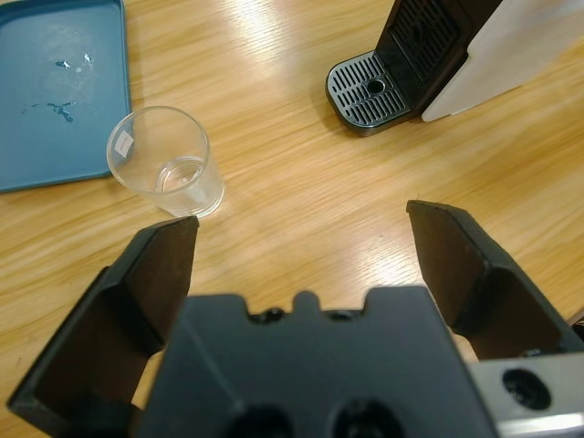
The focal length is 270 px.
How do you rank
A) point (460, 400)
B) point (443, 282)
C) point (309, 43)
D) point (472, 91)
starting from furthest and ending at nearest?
point (309, 43) → point (472, 91) → point (443, 282) → point (460, 400)

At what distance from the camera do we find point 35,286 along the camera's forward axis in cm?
24.8

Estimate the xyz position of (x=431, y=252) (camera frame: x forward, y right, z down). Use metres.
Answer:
(0.101, 0.050, 0.006)

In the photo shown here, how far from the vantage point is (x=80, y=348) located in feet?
0.20

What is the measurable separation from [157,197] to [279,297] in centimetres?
14.1

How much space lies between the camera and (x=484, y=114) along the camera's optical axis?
335 mm

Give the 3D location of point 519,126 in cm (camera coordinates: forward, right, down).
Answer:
(33.7, 27.9, -13.9)

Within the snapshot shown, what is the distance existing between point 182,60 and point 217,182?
6.66 inches

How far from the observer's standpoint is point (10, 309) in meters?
0.24

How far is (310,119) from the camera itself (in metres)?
0.31

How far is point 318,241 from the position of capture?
0.28m

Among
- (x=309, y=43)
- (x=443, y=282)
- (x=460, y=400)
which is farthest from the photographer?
(x=309, y=43)

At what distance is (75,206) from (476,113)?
0.46 meters

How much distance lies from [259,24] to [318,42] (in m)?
0.07

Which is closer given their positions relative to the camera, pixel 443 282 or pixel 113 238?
pixel 443 282

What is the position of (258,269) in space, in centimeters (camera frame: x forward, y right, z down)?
(27.3, -4.0, 3.3)

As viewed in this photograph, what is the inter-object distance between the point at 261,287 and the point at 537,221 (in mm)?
327

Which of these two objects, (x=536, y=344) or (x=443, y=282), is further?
(x=443, y=282)

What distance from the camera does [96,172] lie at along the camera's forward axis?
26.5 cm

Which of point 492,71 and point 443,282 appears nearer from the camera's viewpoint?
point 443,282

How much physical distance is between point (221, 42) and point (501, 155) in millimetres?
360

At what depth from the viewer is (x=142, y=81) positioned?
29.7cm

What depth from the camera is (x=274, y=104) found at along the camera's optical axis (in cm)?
30.8
